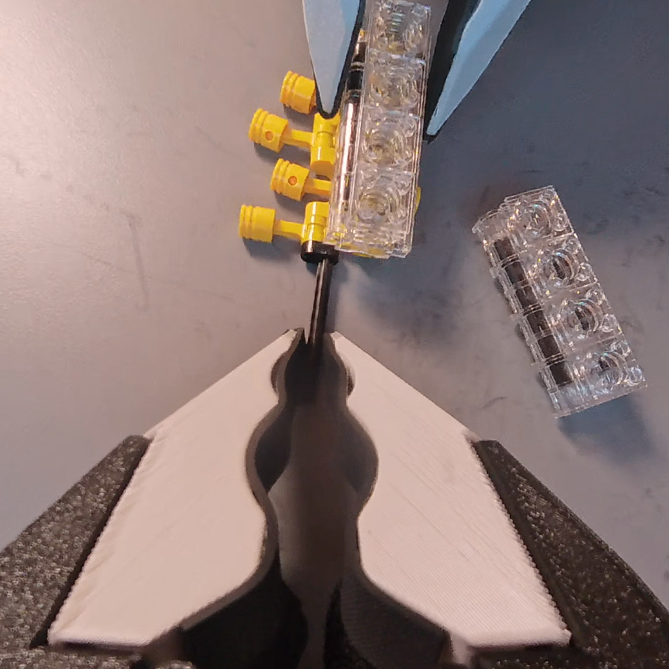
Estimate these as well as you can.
Does the spot at 339,667 lie farther from the camera than the spot at 416,409?

yes

what's the real distance the spot at 632,319 to the spot at 576,188
Round it.

0.05 metres

What's the camera's distance to the spot at 576,188? Round it.

0.19 metres

I want to know how far the spot at 100,374 is from the camera. Round it.

0.14 metres

Roughly how much farther back than the spot at 71,512 is the spot at 632,319? Round it.

0.10 metres

What's the depth to the spot at 262,401? Round it.

0.11 metres

What is the direct line distance between the spot at 71,512 and the spot at 416,409? Round it.

0.06 metres

Distance between the spot at 100,374 and the spot at 339,667 please
Round it.

0.10 metres

